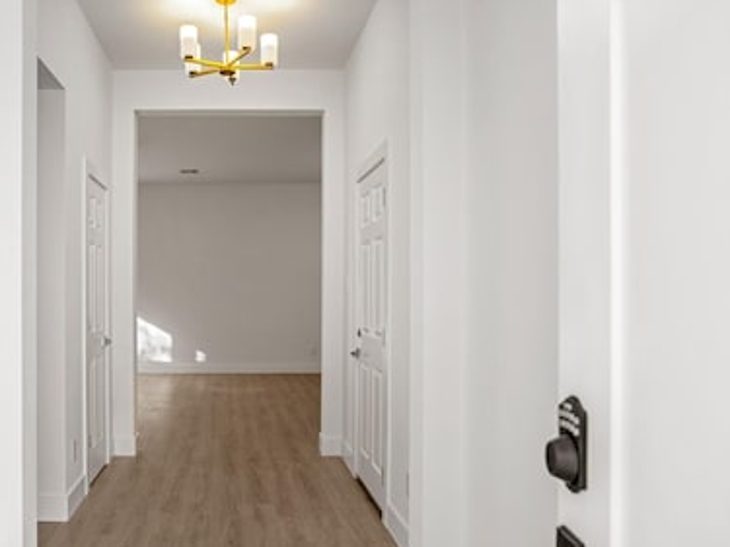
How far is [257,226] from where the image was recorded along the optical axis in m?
11.3

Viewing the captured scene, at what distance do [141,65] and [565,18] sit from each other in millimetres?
4945

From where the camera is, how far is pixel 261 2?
14.3 ft

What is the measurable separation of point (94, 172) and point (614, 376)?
4.42 metres

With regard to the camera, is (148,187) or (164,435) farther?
(148,187)

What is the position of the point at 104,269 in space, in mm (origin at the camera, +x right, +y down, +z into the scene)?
(-1776, -26, 5239)

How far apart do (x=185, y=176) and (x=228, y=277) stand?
5.39 feet

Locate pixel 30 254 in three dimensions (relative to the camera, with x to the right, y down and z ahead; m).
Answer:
(-1.19, -0.07, 2.71)

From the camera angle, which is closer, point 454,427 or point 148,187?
point 454,427

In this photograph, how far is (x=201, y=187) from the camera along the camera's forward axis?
11145mm

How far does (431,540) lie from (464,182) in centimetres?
125

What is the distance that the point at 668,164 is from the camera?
745mm

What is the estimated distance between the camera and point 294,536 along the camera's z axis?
12.7ft

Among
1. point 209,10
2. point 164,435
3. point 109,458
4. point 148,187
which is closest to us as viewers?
point 209,10

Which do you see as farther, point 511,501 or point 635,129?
point 511,501

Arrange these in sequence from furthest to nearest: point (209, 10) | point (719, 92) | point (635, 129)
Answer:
point (209, 10), point (635, 129), point (719, 92)

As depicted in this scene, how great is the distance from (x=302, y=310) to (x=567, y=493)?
1047cm

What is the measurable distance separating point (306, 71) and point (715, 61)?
5266mm

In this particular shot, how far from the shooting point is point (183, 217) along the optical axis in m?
11.1

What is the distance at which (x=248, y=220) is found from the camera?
11226mm

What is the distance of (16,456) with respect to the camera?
2591 millimetres

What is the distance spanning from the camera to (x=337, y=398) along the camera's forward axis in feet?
19.4

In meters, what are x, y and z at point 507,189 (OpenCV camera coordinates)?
(0.41, -0.25, 2.41)
